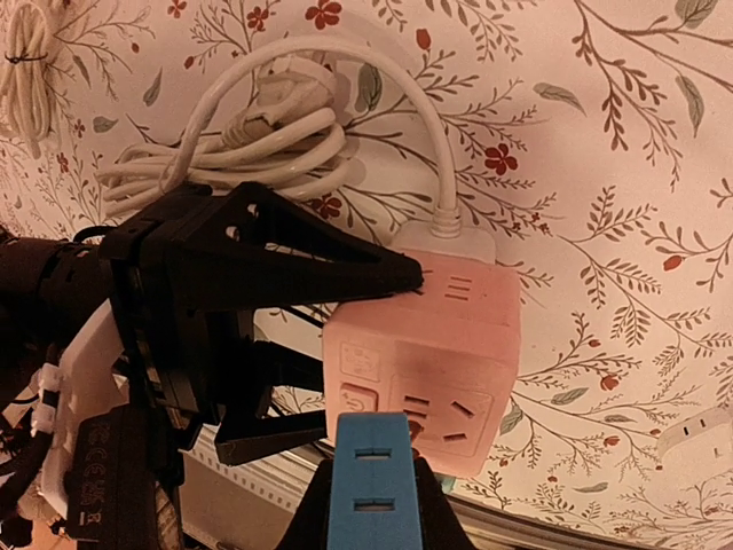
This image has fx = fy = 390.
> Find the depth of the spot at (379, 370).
About 11.6cm.
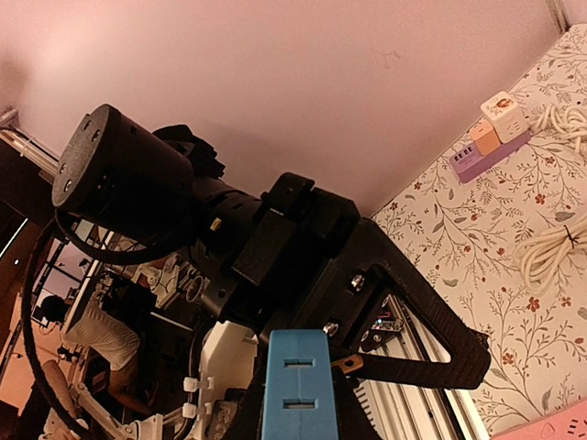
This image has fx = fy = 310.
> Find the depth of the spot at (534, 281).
About 32.5cm.
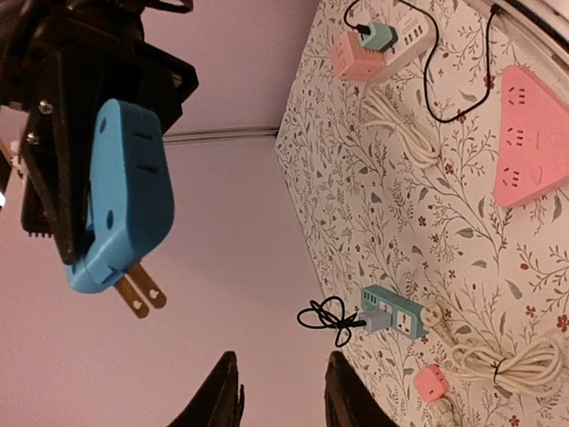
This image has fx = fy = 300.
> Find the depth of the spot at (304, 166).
About 81.6cm.
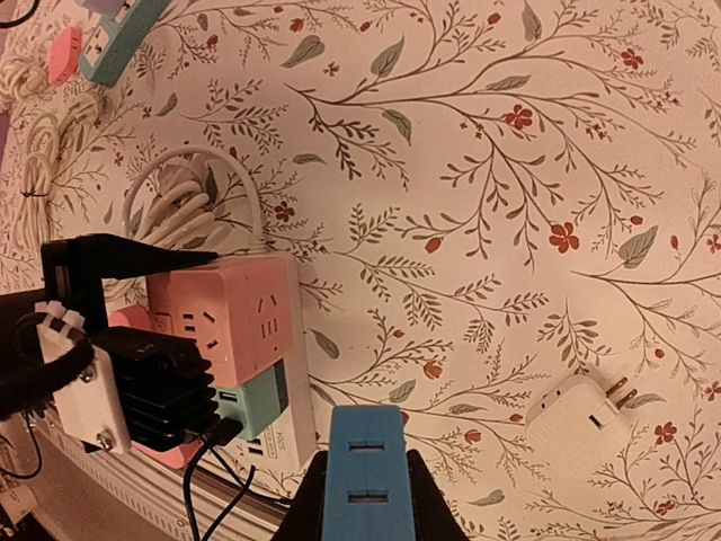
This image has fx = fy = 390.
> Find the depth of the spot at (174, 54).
About 27.1cm.
